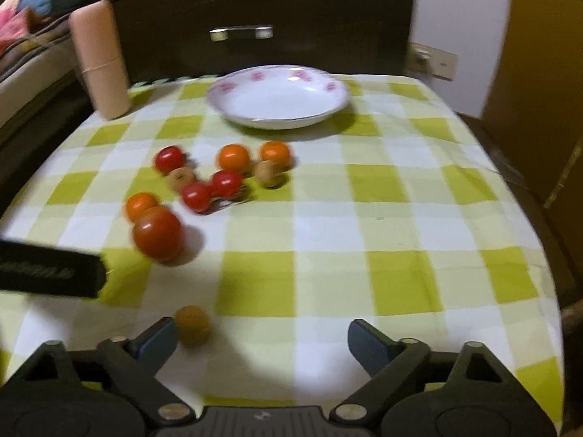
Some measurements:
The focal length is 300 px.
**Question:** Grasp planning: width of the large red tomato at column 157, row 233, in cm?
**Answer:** 4.2 cm

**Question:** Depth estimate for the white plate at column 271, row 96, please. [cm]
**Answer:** 39.0 cm

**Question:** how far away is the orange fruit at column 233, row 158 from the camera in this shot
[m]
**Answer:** 0.281 m

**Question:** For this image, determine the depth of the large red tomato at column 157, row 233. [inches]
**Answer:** 8.3 in

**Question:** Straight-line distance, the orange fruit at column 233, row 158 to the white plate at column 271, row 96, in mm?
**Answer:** 176 mm

